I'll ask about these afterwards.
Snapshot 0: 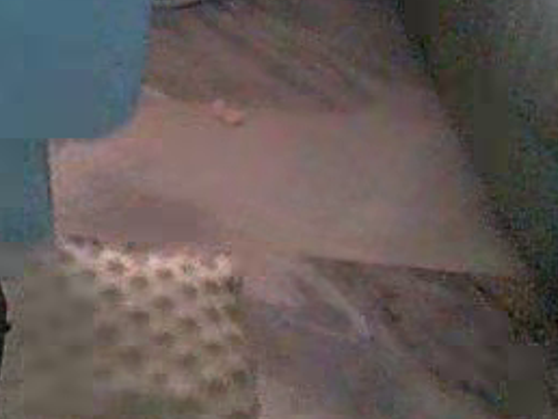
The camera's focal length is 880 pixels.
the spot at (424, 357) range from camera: 38.7 in
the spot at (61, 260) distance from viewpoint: 19.0 in
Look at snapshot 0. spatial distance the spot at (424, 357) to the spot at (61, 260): 23.3 in
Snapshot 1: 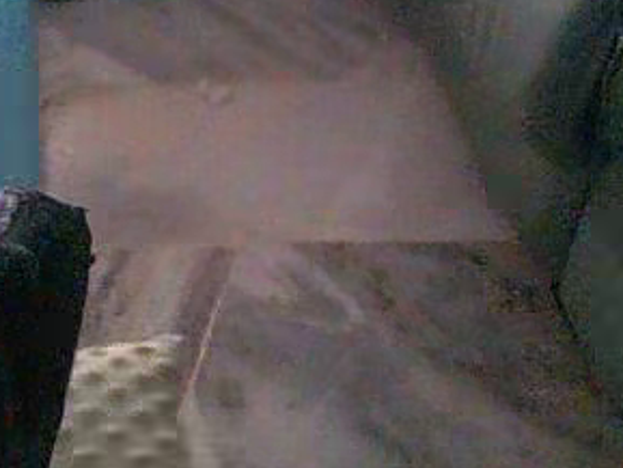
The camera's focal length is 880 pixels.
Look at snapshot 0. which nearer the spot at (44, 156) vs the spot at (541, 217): the spot at (44, 156)
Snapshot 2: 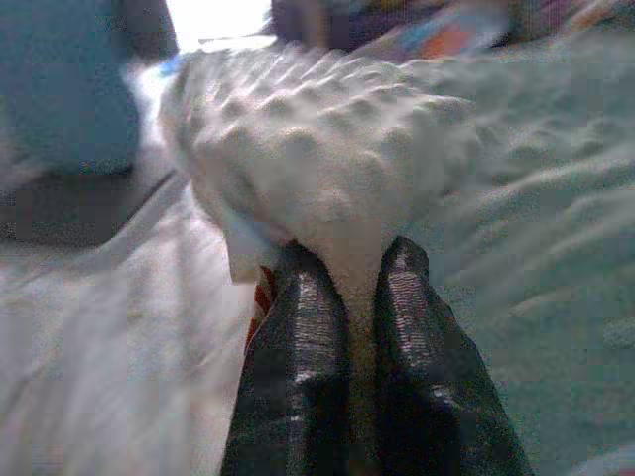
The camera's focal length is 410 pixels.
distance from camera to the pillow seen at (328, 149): 3.7 in
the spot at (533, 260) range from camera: 3.9 in
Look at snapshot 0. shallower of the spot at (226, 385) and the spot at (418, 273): the spot at (226, 385)
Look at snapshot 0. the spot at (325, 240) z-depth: 43.8 in
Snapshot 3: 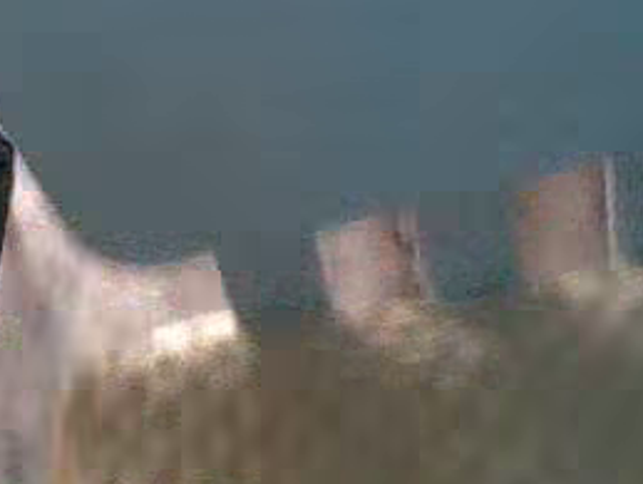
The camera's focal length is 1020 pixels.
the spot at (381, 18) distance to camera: 15.0 in
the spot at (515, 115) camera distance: 16.7 in
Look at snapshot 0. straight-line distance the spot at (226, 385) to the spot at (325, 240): 27.2 in
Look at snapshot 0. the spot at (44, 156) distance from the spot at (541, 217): 24.5 in
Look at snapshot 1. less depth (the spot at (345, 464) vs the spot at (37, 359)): the spot at (37, 359)
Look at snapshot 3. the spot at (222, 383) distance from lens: 18.0 in
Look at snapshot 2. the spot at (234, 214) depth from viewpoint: 3.9 in
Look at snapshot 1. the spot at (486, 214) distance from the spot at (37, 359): 41.4 in
